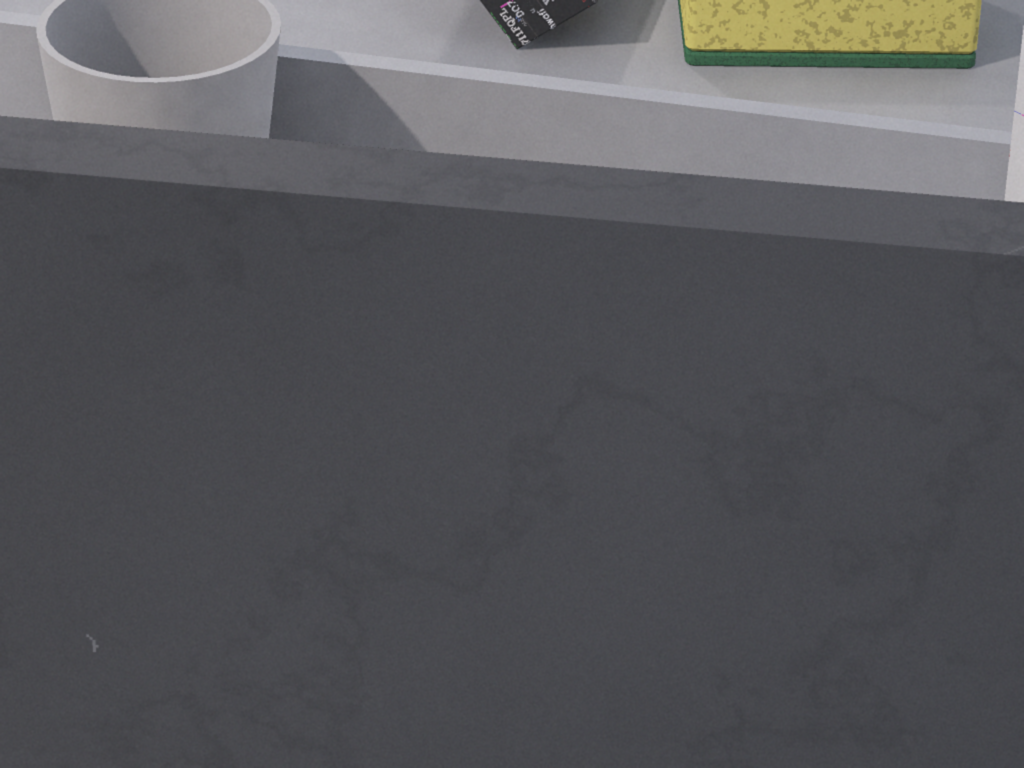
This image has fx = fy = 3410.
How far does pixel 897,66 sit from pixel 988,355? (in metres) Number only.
0.71
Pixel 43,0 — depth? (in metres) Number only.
1.36
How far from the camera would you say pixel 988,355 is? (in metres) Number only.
0.63
